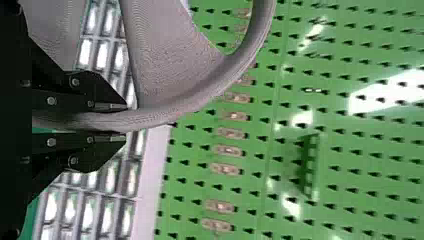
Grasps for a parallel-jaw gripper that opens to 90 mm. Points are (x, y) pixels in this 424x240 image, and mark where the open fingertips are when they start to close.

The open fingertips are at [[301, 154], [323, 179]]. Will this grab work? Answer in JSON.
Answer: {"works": true}

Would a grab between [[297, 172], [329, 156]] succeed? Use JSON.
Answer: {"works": true}

